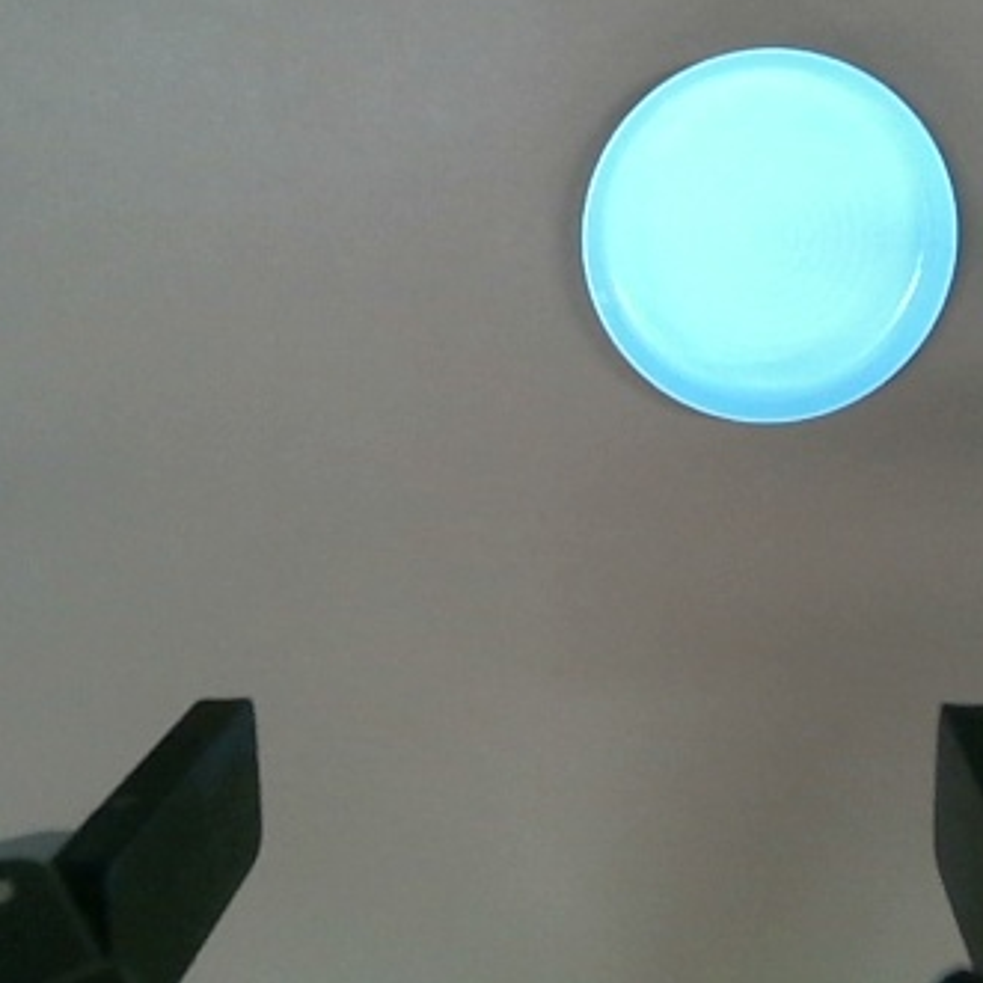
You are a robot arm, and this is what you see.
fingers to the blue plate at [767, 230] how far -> approx. 43.7 cm
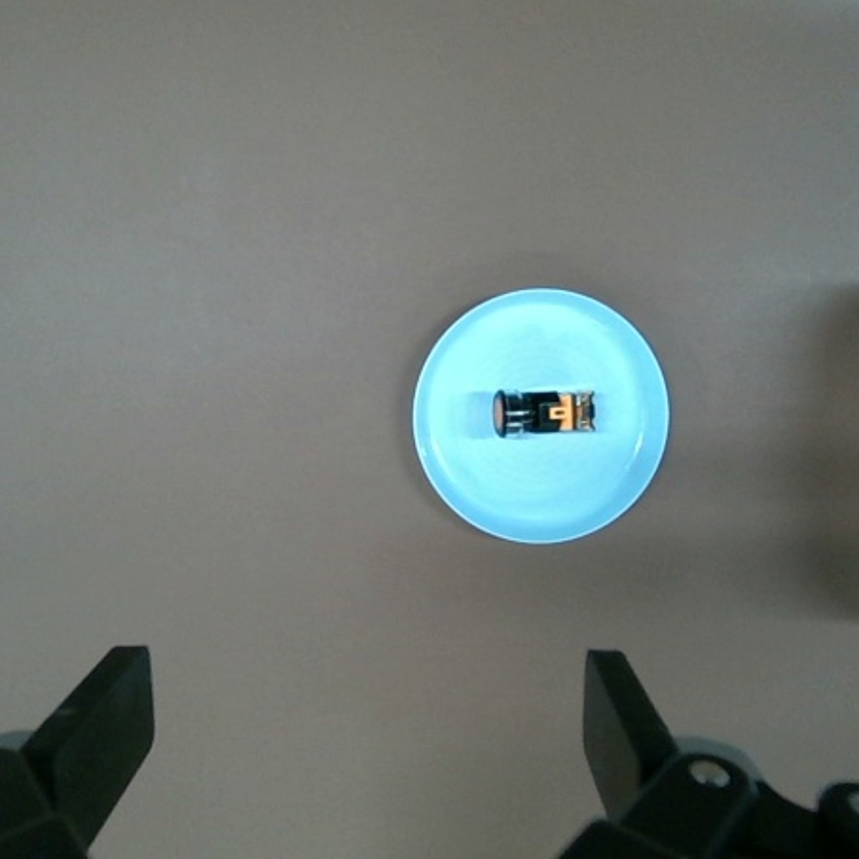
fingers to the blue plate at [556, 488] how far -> approx. 40.2 cm
